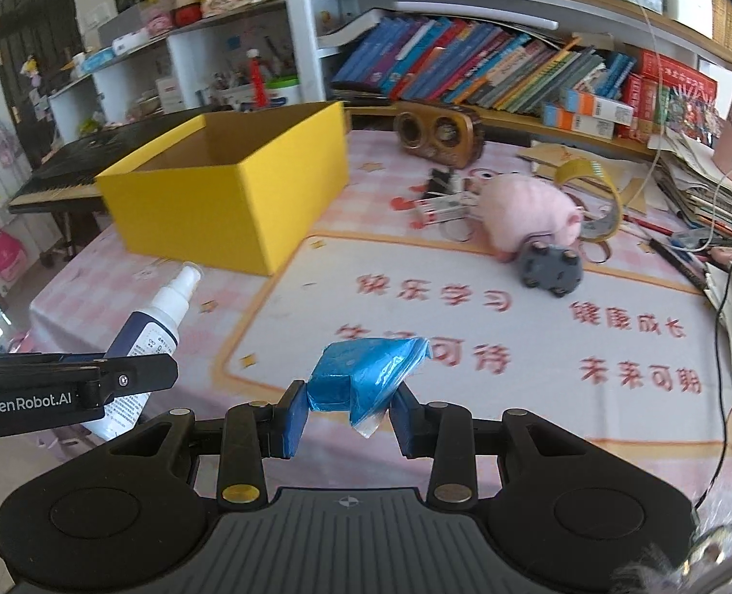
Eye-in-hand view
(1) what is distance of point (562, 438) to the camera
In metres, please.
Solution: Roughly 0.072 metres.
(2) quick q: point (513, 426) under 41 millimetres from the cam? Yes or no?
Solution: No.
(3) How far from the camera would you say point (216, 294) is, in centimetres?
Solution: Roughly 33.4 centimetres.
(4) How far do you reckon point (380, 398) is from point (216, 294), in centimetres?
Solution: Roughly 26.1 centimetres.
